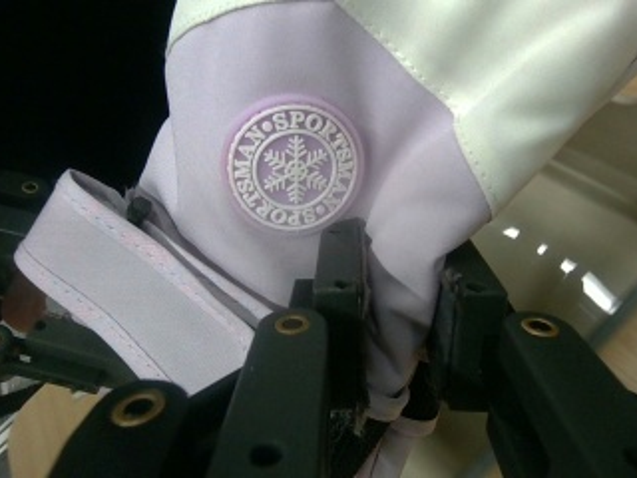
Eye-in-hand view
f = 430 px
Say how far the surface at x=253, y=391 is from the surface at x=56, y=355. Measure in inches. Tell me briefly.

Straight line: 4.2 inches.

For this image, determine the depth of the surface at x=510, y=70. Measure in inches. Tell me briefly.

Somewhere near 2.7 inches.

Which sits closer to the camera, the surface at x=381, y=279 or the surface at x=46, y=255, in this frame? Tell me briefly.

The surface at x=381, y=279.

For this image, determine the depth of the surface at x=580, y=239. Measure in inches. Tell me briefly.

Somewhere near 9.0 inches.

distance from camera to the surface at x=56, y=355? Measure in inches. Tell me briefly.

Somewhere near 5.2 inches.

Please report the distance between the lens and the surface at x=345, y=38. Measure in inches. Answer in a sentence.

It's 3.1 inches away.

